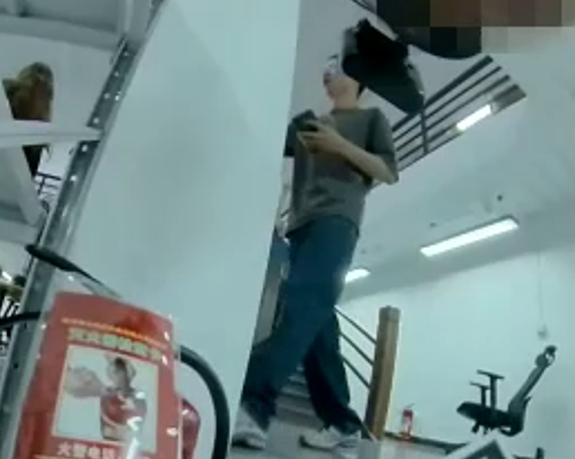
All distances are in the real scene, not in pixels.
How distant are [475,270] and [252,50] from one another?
4460 millimetres

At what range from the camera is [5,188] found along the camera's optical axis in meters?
0.322

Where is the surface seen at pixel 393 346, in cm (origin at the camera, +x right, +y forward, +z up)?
(106.9, 321.1, -107.1)

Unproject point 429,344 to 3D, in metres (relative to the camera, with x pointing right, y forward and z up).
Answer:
(1.870, 4.214, -1.350)

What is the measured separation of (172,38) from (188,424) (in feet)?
1.613

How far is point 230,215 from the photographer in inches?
15.62

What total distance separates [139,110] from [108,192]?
119mm

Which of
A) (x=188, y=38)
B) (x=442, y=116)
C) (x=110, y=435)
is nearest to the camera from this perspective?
(x=110, y=435)

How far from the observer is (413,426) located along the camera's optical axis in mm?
3760

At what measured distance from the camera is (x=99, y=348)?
0.155 metres

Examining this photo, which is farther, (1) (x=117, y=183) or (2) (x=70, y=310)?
(1) (x=117, y=183)

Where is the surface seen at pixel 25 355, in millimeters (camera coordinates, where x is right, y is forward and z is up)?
(-321, 312, -138)

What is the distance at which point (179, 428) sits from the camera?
0.157m

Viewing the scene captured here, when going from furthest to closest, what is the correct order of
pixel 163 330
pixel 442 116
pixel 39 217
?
pixel 442 116 > pixel 39 217 > pixel 163 330

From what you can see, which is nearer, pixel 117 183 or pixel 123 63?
pixel 117 183

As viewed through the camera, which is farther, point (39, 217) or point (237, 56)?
point (237, 56)

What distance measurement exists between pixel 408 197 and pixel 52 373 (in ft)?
14.125

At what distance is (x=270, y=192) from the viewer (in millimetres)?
438

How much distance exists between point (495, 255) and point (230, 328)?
4570mm

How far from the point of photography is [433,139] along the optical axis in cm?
405.5

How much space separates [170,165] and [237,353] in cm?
22.5

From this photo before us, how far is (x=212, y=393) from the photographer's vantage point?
23.9cm

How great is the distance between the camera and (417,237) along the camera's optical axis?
471.4cm
